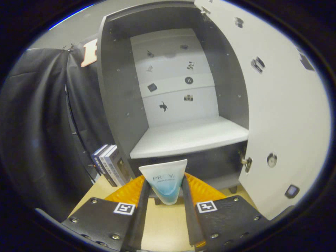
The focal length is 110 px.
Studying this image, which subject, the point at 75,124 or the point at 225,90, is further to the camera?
the point at 75,124

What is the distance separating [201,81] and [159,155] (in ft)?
1.377

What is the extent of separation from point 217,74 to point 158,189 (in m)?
0.491

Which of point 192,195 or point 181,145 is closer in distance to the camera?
point 192,195

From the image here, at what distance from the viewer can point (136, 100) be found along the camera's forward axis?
0.435 m

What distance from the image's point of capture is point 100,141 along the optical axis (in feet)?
2.437

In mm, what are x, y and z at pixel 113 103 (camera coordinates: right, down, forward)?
(-138, -67, 262)

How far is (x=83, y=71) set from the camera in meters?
0.574

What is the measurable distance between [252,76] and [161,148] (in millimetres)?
303

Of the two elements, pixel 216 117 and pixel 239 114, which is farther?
pixel 216 117

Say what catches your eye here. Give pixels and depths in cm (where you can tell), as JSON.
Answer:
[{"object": "dark grey cabinet", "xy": [118, 90], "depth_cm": 29.4}, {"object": "light wooden tabletop", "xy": [163, 224]}, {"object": "round knob", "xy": [272, 159]}]

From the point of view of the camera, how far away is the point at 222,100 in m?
0.441

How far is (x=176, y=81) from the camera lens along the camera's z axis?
0.490 metres

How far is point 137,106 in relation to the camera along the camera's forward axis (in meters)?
0.437

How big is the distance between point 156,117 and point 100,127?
465mm

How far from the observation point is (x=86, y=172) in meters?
0.735

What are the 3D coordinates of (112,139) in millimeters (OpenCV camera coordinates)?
(-394, 106, 738)

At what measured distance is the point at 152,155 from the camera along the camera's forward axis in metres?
0.282
